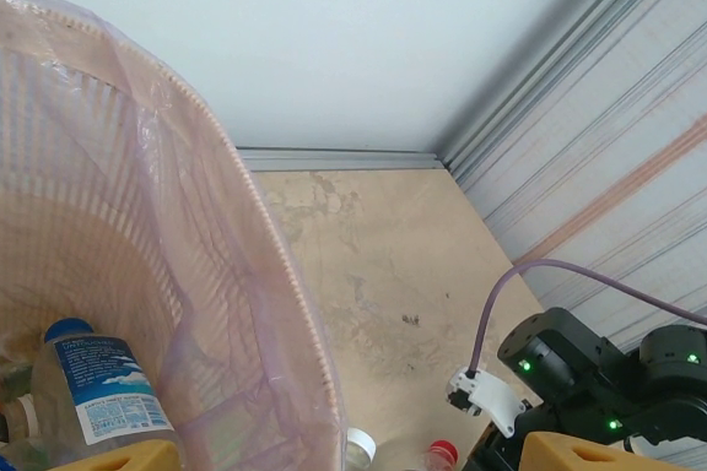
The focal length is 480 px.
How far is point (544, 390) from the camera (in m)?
0.415
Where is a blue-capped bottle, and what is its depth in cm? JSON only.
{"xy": [100, 385], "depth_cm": 24.5}
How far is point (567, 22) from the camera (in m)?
0.796
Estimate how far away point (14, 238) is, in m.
0.275
